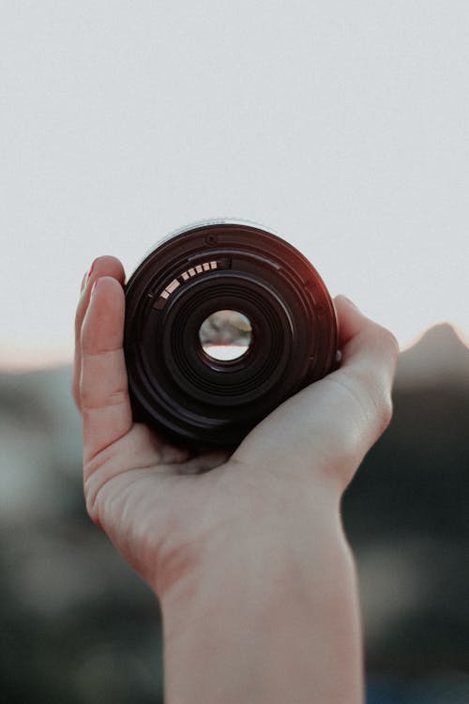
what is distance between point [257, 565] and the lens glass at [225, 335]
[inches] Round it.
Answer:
Approximately 4 inches
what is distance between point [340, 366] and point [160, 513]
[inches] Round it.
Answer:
Approximately 3 inches
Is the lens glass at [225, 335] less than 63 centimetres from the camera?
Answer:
Yes
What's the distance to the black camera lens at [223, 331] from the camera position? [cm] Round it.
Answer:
Approximately 37 centimetres
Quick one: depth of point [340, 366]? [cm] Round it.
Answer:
Approximately 38 centimetres
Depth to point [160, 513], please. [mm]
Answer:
Approximately 329 millimetres
